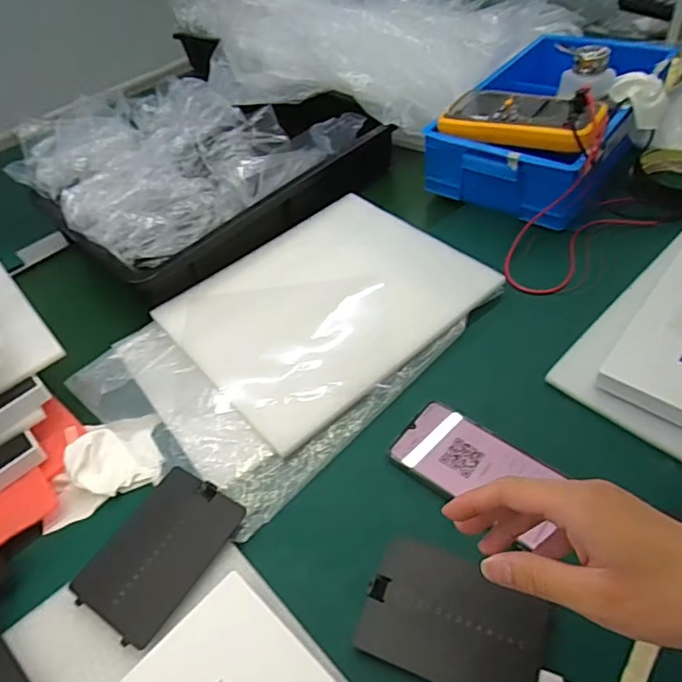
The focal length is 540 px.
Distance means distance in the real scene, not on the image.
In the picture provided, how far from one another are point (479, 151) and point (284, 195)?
23.8 cm

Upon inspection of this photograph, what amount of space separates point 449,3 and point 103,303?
0.76 metres

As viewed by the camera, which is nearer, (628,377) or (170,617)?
(170,617)

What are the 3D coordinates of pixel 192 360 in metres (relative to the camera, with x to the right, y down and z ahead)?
(-0.151, 0.020, 0.554)

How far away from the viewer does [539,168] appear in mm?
606

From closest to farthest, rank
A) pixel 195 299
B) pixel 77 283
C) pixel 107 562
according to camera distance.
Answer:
pixel 107 562 → pixel 195 299 → pixel 77 283

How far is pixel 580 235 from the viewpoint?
634 millimetres

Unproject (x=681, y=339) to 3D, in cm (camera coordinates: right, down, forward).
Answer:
(30.1, -0.1, 48.1)

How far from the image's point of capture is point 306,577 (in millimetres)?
415

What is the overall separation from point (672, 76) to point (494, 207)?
0.38 metres

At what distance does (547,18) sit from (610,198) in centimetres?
40.2

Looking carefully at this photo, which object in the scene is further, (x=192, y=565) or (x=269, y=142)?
(x=269, y=142)

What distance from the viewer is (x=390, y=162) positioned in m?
0.80

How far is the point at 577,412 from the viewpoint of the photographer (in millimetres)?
468

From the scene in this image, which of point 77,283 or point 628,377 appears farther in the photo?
point 77,283

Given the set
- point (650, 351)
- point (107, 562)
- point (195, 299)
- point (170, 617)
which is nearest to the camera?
point (170, 617)

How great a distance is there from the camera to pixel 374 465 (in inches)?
18.08

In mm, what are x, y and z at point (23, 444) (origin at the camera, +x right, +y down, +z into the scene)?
(-280, 91, 479)

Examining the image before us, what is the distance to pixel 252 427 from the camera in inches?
19.46

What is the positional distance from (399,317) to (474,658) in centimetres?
31.0

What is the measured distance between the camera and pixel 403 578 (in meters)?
0.39

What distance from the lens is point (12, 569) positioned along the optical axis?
433 mm

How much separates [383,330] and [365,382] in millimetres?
69
